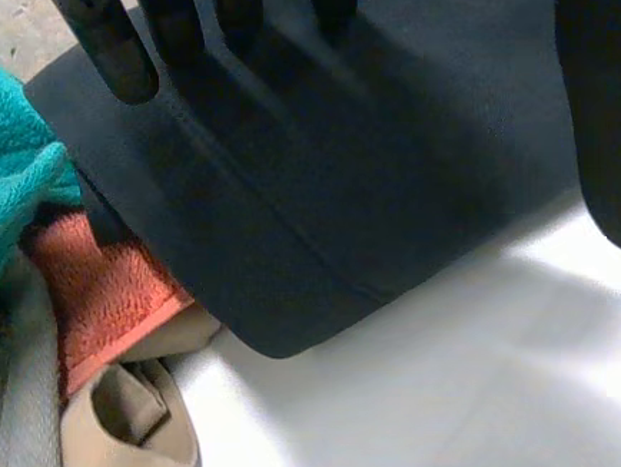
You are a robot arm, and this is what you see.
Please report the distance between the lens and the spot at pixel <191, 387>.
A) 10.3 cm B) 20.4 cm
B) 20.4 cm

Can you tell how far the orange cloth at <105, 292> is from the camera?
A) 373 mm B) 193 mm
B) 193 mm

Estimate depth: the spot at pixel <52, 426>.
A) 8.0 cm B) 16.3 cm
B) 16.3 cm

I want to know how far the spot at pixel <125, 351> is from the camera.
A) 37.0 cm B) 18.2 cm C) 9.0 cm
B) 18.2 cm

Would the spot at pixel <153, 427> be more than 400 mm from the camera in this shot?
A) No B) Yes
A) No

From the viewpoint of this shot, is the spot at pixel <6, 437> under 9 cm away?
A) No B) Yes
A) No

